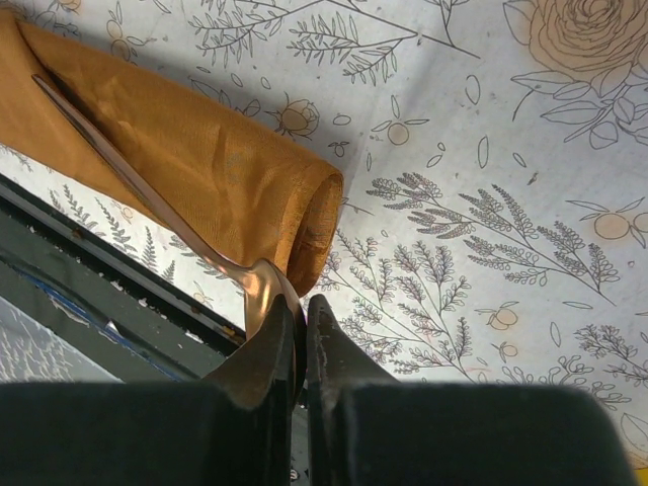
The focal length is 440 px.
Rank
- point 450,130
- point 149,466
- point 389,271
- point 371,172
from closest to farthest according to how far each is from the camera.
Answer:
point 149,466
point 450,130
point 371,172
point 389,271

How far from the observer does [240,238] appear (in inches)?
8.69

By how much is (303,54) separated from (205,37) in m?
0.050

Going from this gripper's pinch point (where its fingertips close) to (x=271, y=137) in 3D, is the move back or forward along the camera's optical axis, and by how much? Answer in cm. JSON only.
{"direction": "forward", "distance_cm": 3.2}

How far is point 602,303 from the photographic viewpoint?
18.7cm

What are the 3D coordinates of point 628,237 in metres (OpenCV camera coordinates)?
(0.116, -0.002, 0.171)

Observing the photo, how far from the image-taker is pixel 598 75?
0.151 m

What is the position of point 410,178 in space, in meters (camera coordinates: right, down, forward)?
(0.038, -0.028, 0.194)

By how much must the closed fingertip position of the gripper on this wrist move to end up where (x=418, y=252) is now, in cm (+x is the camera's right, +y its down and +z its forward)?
(5.3, -1.5, 6.1)

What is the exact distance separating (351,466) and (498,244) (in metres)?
0.177

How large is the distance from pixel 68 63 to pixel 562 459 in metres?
0.256

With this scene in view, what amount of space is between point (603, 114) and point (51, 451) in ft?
0.593

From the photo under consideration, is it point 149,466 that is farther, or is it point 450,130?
point 450,130

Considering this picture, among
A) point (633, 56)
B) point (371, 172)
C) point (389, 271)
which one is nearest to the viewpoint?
point (633, 56)

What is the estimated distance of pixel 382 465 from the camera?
3.0 centimetres

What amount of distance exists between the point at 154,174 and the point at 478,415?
23.1cm

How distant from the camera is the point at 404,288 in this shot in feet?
0.734

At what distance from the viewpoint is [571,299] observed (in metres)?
0.192

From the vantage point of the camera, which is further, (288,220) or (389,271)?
(389,271)

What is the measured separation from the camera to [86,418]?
32mm

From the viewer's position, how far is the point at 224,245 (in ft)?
0.780

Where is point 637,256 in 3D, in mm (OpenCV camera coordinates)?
(121, 5, 173)

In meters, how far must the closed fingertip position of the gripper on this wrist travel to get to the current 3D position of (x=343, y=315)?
0.104

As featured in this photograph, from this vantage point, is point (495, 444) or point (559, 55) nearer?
point (495, 444)

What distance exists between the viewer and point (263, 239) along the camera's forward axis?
202mm

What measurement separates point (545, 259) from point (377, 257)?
75 mm

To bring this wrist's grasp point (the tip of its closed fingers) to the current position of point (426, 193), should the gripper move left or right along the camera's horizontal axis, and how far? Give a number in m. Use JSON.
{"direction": "right", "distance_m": 0.053}
